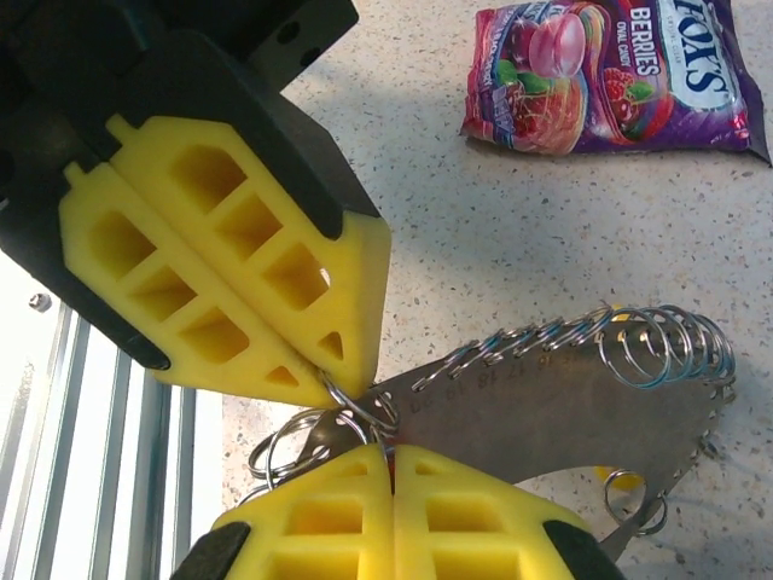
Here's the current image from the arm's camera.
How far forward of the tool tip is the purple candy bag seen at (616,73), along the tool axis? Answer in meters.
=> 0.219 m
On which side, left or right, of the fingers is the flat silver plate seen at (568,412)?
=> Right
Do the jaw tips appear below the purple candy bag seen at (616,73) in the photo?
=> Yes
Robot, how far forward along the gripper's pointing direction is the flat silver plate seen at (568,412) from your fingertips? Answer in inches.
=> 1.6 in
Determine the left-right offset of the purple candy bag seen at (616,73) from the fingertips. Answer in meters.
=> 0.124 m to the right
